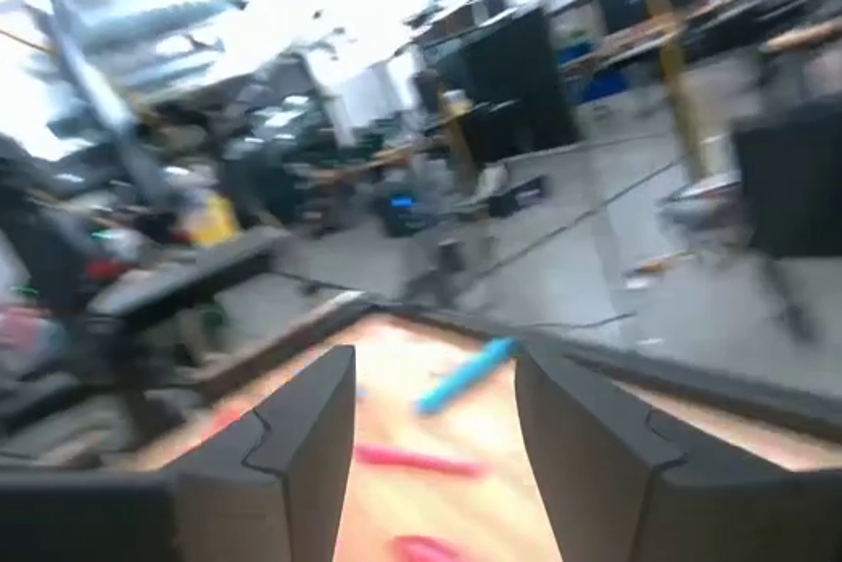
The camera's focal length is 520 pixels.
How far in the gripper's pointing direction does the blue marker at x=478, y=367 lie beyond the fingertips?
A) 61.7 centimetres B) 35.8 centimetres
B
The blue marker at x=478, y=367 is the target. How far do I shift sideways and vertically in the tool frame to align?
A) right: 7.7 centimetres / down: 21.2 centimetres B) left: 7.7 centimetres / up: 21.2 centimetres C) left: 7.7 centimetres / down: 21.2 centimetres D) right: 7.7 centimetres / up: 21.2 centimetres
A
